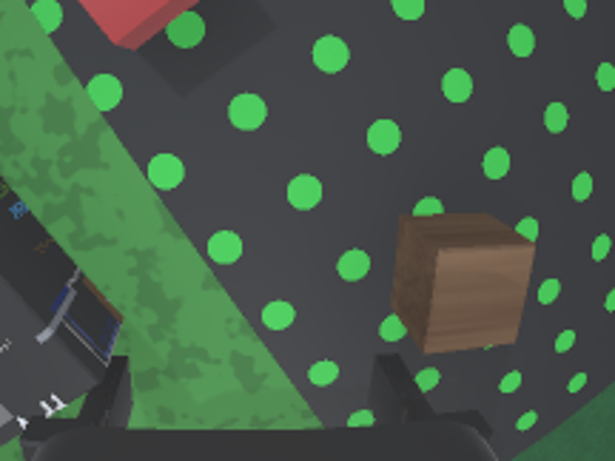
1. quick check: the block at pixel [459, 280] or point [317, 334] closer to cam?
block at pixel [459, 280]
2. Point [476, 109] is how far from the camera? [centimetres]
14.8
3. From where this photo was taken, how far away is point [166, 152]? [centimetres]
13.5
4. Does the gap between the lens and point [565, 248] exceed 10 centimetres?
Yes
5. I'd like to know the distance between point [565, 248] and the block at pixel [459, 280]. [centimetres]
7.2
